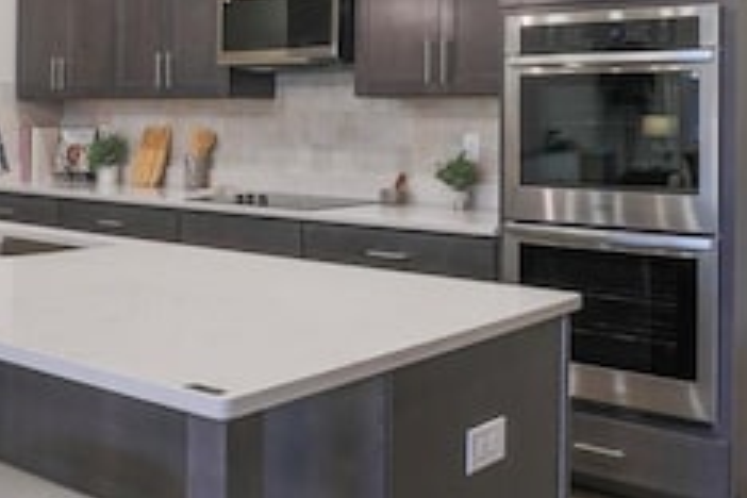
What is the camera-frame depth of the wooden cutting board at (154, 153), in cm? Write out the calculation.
Edges: (158, 124), (146, 190)
True span across the line of sight ≈ 35.3 cm
Span in the image = √((158 - 146)² + (190 - 124)²) = 67 px
Focal length ≈ 1030 px
Depth = focal length × true span / span in the image = 1030 × 35.3 / 67 = 542.7 cm
